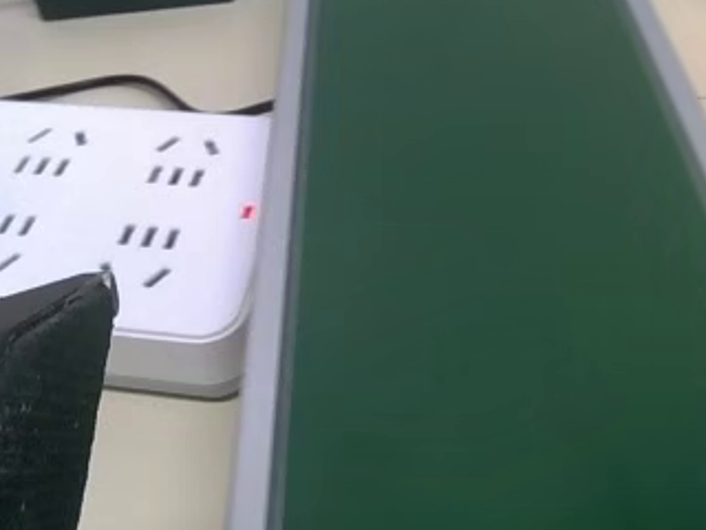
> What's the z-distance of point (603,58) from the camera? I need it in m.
0.204
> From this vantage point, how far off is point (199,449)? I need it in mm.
221
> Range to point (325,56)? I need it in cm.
20.6
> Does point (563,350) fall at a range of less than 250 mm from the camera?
yes
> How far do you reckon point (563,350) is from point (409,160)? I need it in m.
0.056
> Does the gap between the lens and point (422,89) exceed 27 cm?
no
